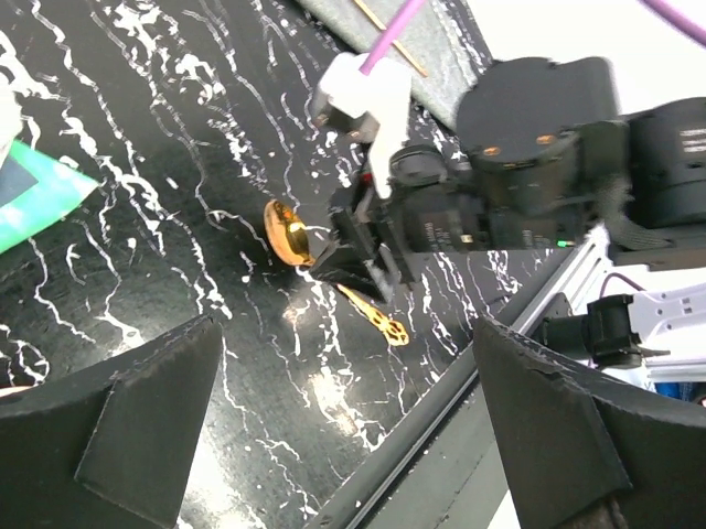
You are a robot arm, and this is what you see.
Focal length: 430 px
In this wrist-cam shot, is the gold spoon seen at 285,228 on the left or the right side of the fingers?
Aligning the TCP with the gold spoon seen at 285,228 requires a shift to the left.
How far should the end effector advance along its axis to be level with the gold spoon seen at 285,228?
Depth-wise, along the approach, the gold spoon seen at 285,228 lies in front of the fingers by 0.178 metres.
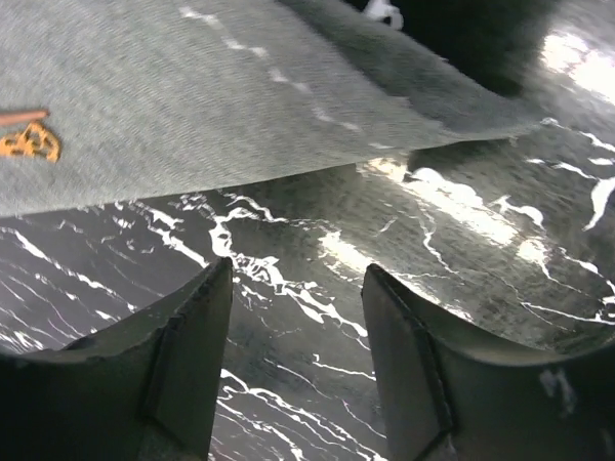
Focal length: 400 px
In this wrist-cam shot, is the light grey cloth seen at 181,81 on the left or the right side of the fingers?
Aligning the TCP with the light grey cloth seen at 181,81 requires a shift to the left.
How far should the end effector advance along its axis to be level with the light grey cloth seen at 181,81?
Depth-wise, along the approach, the light grey cloth seen at 181,81 lies in front of the fingers by 0.085 metres.
